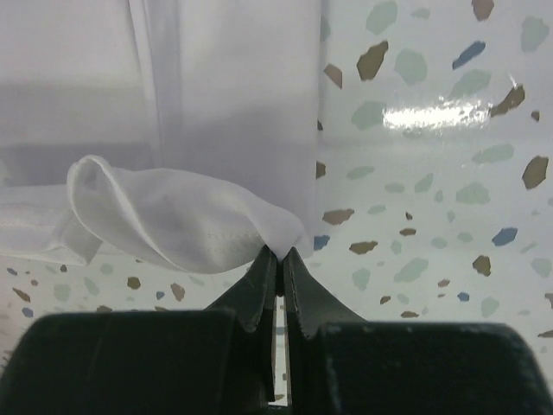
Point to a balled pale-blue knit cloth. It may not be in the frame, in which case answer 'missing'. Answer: missing
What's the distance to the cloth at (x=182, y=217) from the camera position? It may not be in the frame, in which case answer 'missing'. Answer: 14.7 centimetres
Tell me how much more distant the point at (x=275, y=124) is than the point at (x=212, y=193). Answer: 5.0 centimetres
